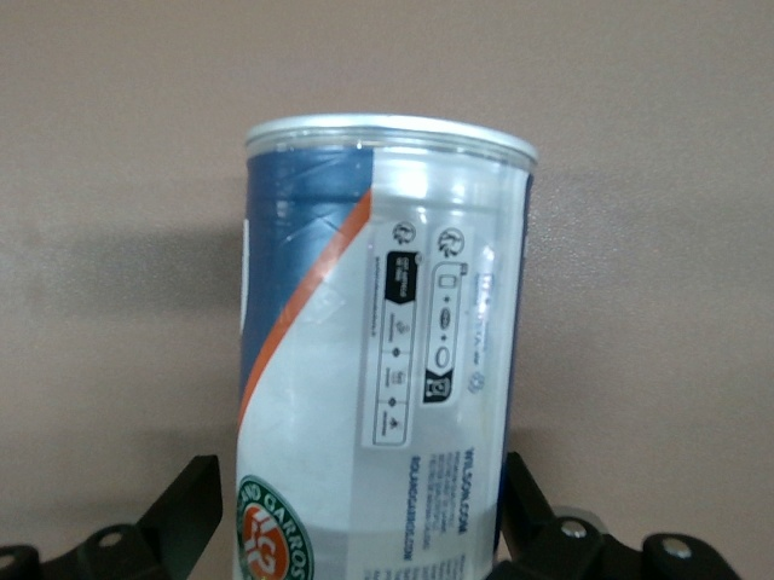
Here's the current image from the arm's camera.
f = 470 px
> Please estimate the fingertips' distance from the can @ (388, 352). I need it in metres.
About 0.079 meters
